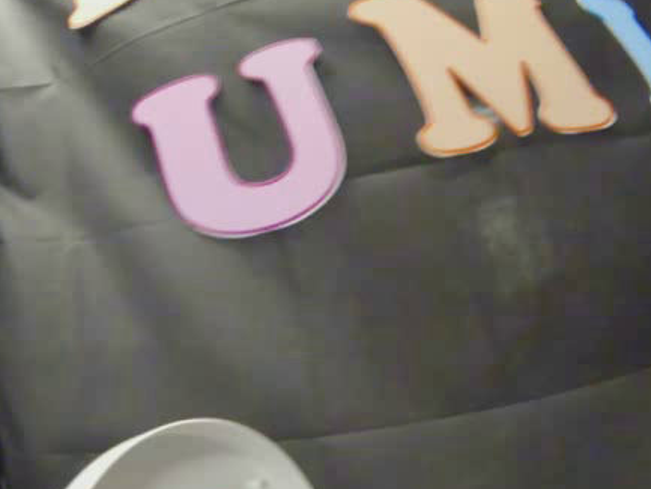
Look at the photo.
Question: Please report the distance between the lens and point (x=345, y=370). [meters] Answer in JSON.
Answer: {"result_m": 0.623}

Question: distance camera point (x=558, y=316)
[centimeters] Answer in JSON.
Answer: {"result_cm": 59.7}

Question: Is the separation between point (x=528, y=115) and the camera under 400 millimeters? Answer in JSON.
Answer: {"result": false}

